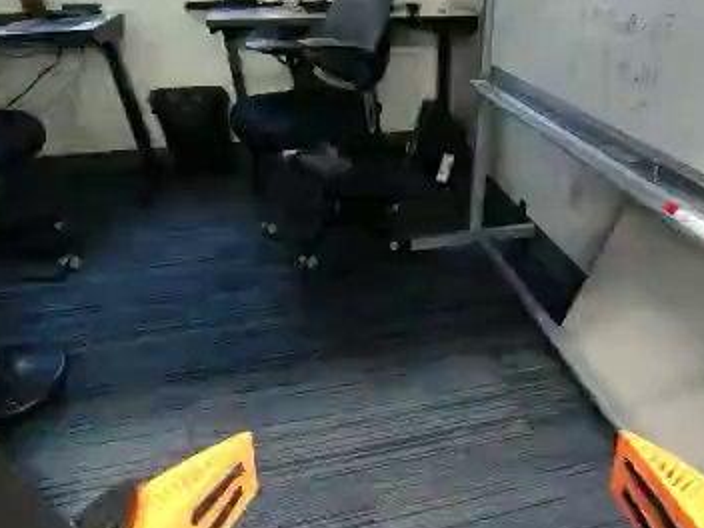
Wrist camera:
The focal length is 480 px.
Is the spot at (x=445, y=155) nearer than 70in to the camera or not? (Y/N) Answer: N
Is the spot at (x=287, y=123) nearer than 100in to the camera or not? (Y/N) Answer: Y
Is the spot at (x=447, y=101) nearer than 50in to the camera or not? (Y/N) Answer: N
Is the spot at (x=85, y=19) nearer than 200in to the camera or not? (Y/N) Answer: Y
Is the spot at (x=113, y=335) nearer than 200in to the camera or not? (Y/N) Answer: Y
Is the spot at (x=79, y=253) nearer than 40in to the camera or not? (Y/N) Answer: N
